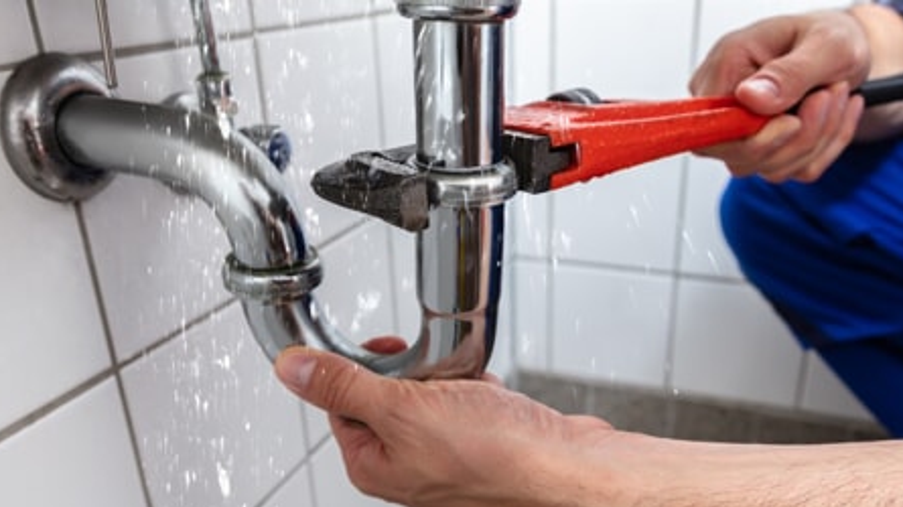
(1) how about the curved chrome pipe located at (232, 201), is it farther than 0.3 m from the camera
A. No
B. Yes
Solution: B
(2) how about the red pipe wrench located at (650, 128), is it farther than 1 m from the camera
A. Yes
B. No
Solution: B
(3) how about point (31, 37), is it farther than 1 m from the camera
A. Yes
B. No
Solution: B
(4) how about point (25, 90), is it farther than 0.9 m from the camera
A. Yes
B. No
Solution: B
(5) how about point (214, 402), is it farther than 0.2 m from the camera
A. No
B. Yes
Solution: B
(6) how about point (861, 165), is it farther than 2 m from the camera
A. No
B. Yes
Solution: A
